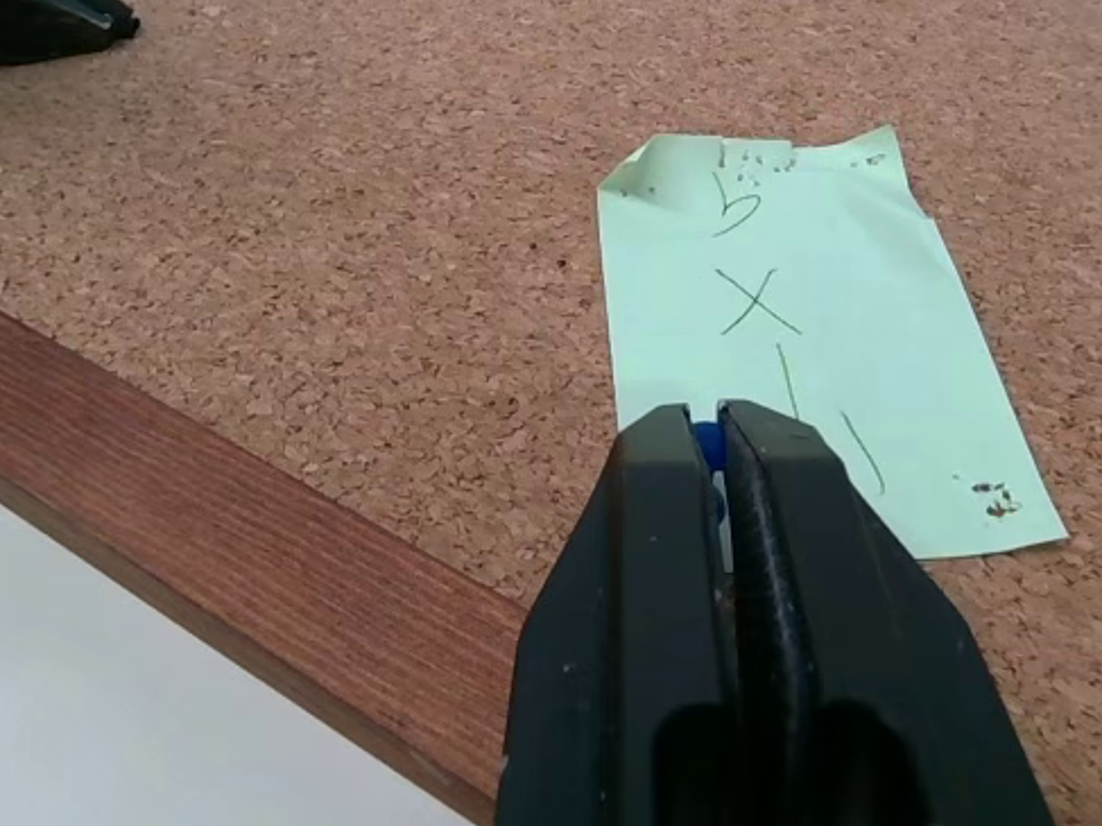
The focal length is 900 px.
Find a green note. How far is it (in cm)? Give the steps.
Pixel: (820, 340)
Endpoints: (613, 364), (980, 330)
Size in the image = √((980 - 613)² + (364 - 330)²) = 369 px
Physical size ≈ 5.4 cm
Depth = focal length · physical size / size in the image = 900 · 5.4 / 369 = 13.2 cm
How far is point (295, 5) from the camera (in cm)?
19.1
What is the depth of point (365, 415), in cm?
11.7
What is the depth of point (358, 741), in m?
0.096
